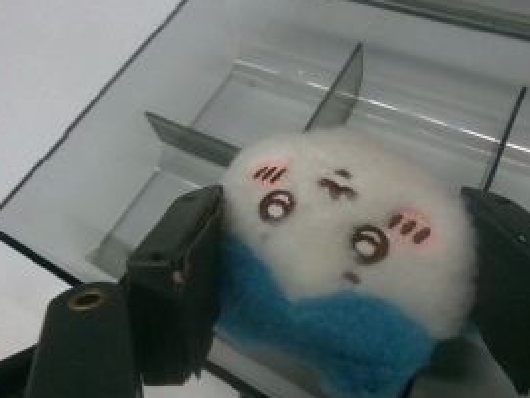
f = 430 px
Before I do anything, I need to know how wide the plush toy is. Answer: 5.0 cm.
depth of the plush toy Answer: 7.2 cm.
